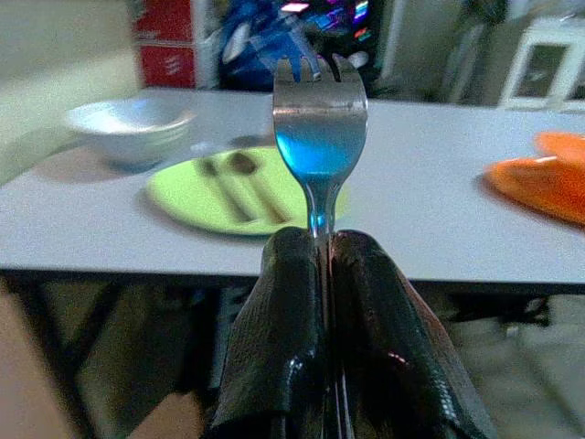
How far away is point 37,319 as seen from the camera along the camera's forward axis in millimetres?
390

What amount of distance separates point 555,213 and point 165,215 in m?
0.441

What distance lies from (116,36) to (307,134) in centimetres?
86.2

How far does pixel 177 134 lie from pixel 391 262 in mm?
442

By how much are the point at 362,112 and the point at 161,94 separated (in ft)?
2.719

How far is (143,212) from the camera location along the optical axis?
0.384 meters

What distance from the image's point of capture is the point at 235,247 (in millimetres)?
336

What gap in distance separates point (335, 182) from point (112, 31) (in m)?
0.860

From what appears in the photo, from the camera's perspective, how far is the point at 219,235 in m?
0.350

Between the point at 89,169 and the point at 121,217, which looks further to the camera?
the point at 89,169

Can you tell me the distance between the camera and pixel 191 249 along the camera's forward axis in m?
0.332

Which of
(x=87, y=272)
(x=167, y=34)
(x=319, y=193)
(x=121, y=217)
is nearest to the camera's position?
(x=319, y=193)

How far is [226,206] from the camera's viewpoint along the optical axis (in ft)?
1.304

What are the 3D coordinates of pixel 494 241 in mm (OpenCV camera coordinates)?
(207, 26, 386)

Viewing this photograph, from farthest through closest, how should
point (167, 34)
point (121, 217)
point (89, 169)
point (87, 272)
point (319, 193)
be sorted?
point (167, 34)
point (89, 169)
point (121, 217)
point (87, 272)
point (319, 193)

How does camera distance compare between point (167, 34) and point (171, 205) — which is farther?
point (167, 34)

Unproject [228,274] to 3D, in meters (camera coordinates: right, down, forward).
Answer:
(-0.053, 0.047, 0.305)

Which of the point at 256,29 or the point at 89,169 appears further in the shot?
the point at 256,29

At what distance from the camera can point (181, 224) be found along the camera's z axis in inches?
14.31

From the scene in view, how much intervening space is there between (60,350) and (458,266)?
0.440 meters

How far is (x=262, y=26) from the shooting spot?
96.2 cm

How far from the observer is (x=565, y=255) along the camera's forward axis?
372mm

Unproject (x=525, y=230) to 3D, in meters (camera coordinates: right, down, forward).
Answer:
(0.254, 0.014, 0.410)
